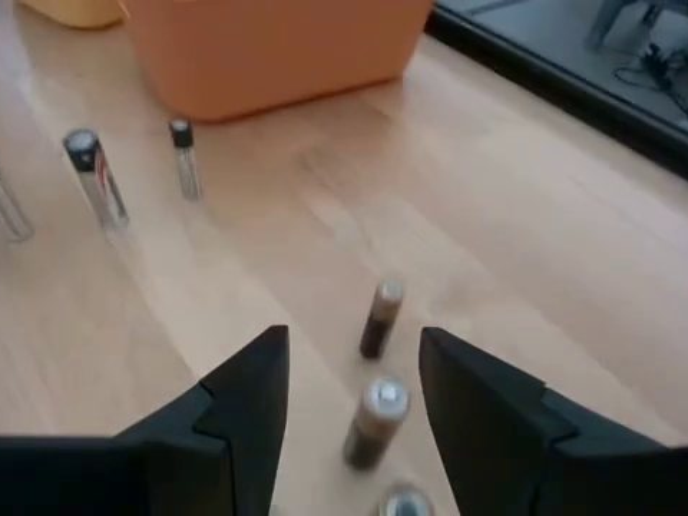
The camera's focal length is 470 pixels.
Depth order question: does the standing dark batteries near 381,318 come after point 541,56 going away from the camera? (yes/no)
no
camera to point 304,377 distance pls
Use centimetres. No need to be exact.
The depth is 18 centimetres.
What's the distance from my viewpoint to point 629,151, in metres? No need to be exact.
0.31 metres from the camera.
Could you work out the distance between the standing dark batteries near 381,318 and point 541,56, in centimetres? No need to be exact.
They're about 27 centimetres apart.
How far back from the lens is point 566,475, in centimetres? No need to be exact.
6 centimetres or so.
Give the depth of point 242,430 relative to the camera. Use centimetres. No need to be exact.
Close to 6 centimetres.
